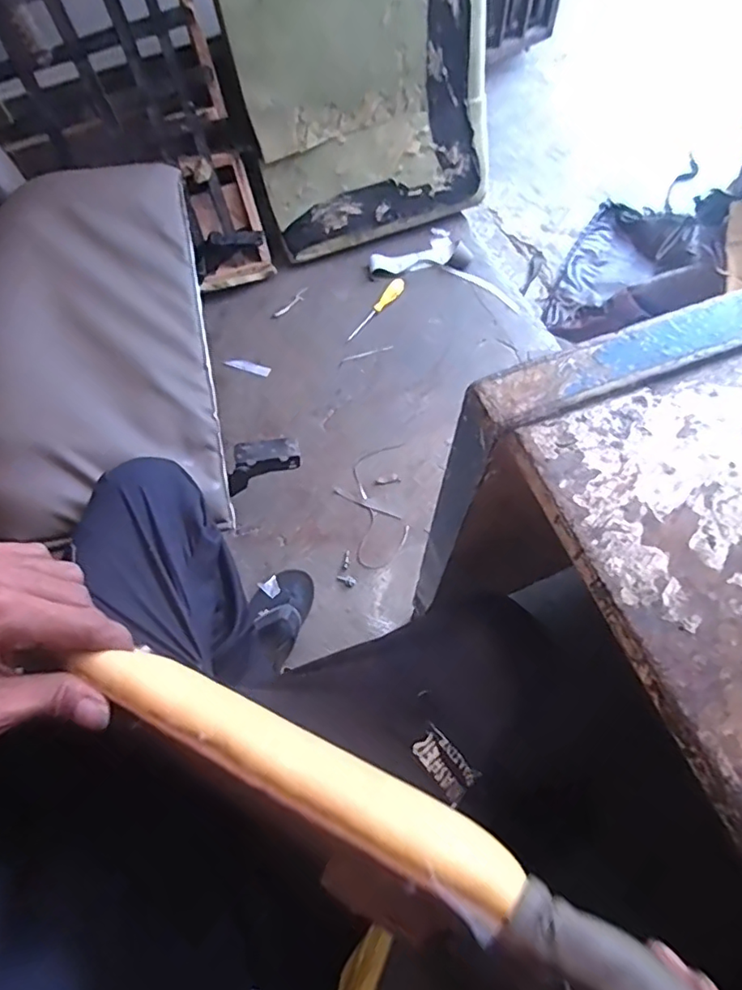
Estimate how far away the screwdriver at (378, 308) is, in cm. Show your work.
Edges: (403, 279), (348, 342)
Actual span parallel to the image plane ≈ 20.8 cm
Span in the image = √((403 − 348)² + (342 − 279)²) = 84 px
Focal length ≈ 560 px
Distance from the camera = focal length × actual span ÷ span in the image = 560 × 20.8 ÷ 84 = 138.7 cm
